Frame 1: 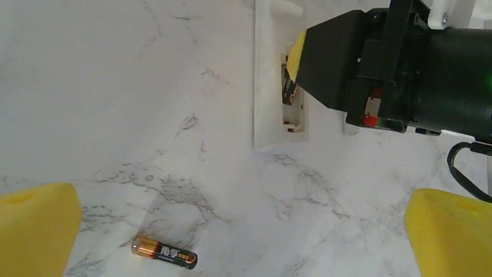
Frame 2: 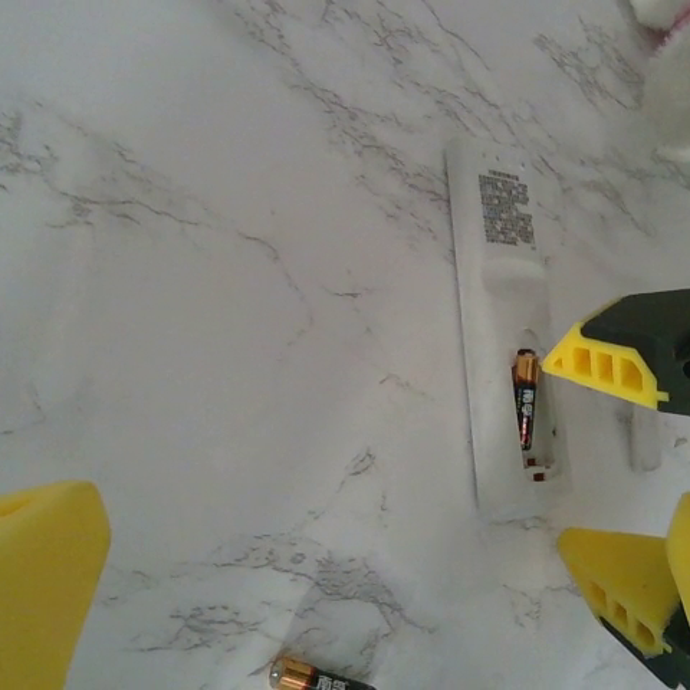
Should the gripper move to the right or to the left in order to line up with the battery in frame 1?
left

